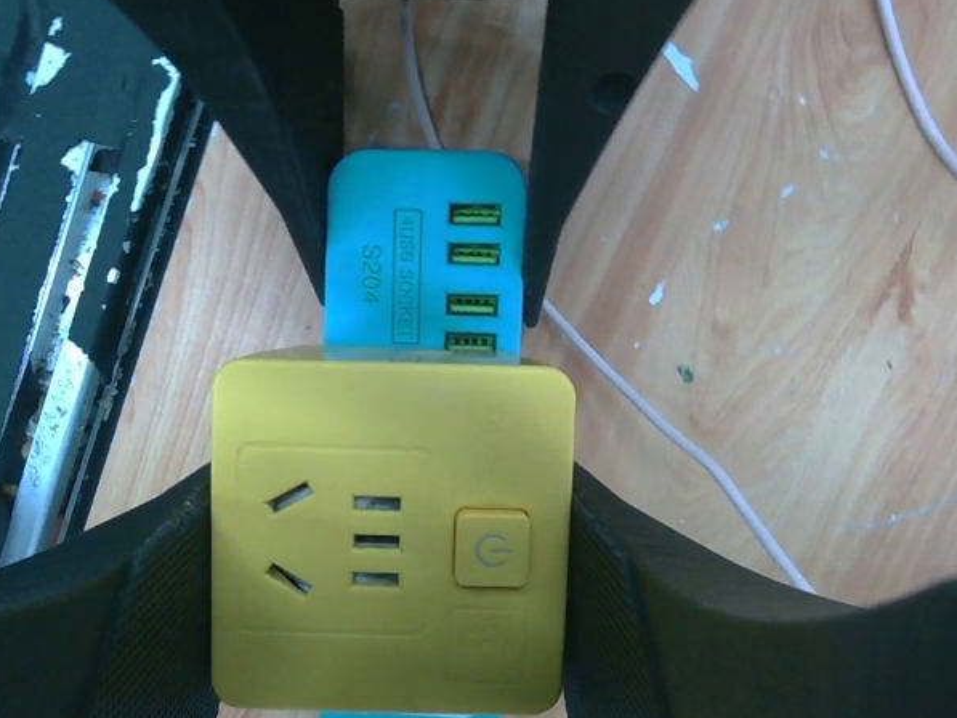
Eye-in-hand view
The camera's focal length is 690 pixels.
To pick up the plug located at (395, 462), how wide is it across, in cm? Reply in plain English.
In reality, the plug located at (395, 462) is 5.7 centimetres wide.
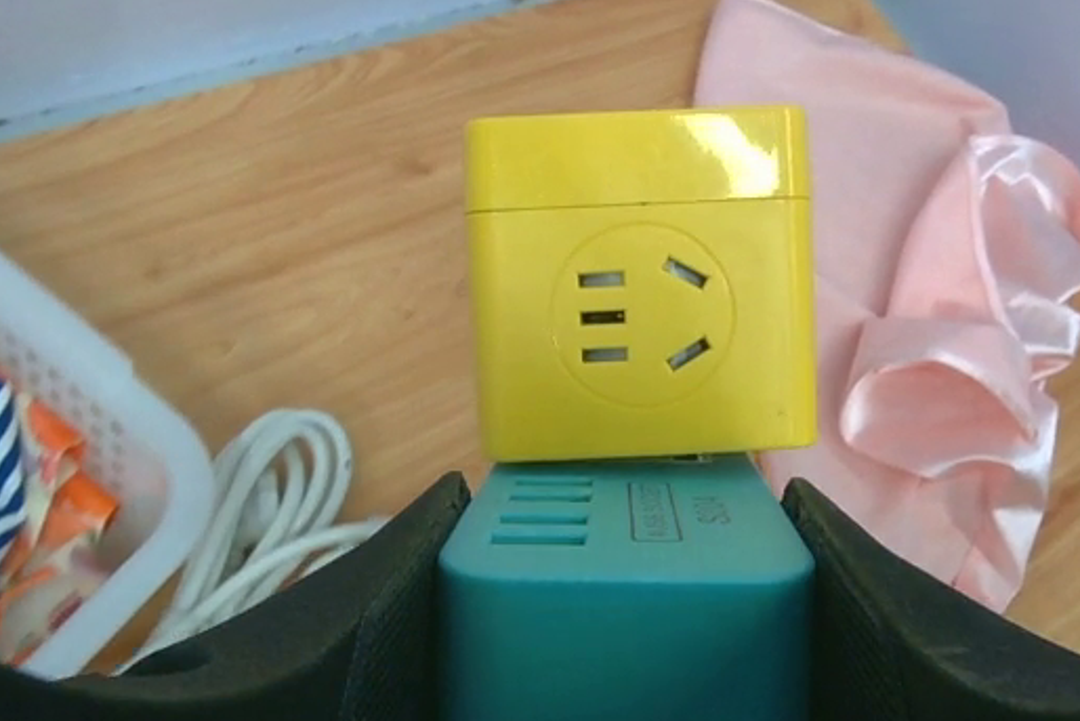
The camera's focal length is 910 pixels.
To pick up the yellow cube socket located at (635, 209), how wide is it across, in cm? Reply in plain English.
In reality, the yellow cube socket located at (635, 209) is 5.0 centimetres wide.
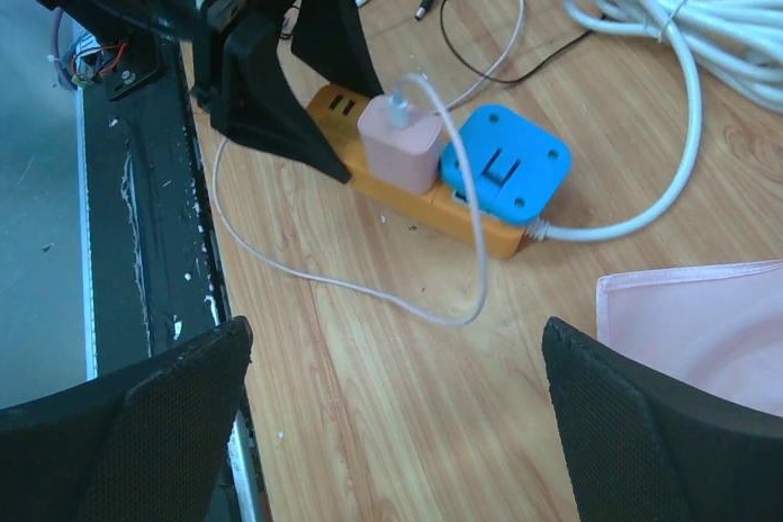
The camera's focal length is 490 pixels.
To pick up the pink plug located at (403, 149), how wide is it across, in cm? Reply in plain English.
In reality, the pink plug located at (403, 149) is 4.5 centimetres wide.
